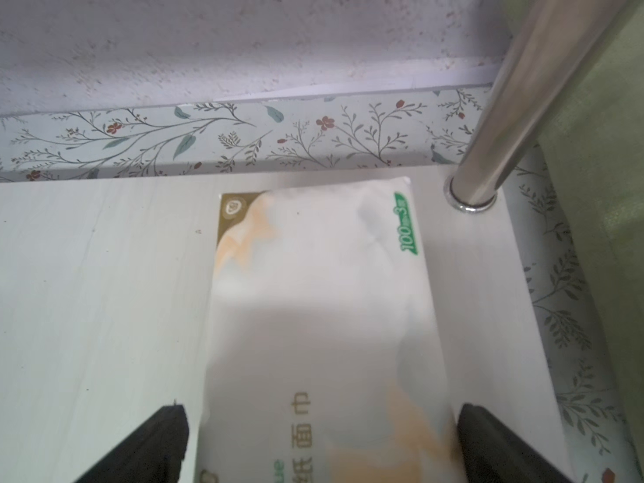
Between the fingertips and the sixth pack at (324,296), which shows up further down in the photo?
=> the fingertips
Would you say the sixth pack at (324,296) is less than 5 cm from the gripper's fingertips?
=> yes
